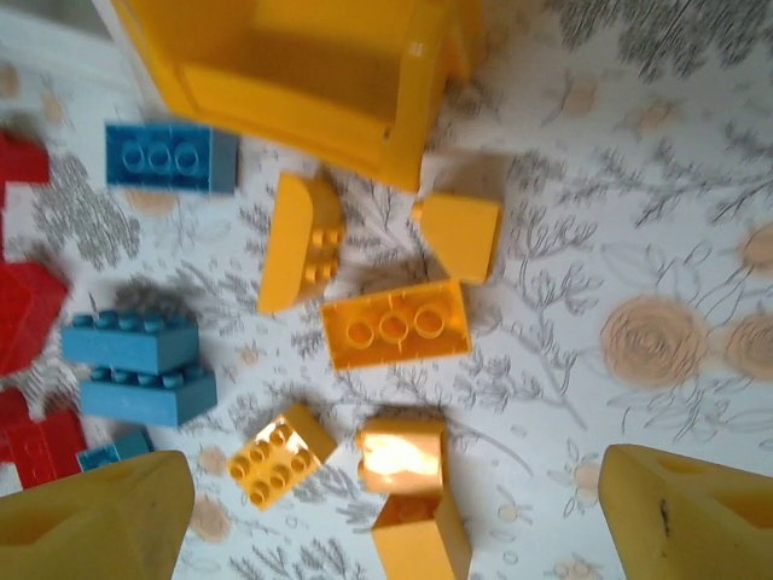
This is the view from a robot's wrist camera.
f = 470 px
### Zoomed in at the top of this image and scrolling down, which of the red studded plastic lego brick at column 22, row 157 or the small orange lego at column 294, row 446 comes into view first?
the red studded plastic lego brick

### To bring the small orange lego at column 294, row 446 toward the red studded plastic lego brick at column 22, row 157, should the gripper drag it rightward in the image?
no

### In the camera image, does the red studded plastic lego brick at column 22, row 157 fail to be on the gripper's left?
no

### Viewed upside down, would the small orange lego at column 294, row 446 look lower in the photo than the red studded plastic lego brick at column 22, row 157?
no

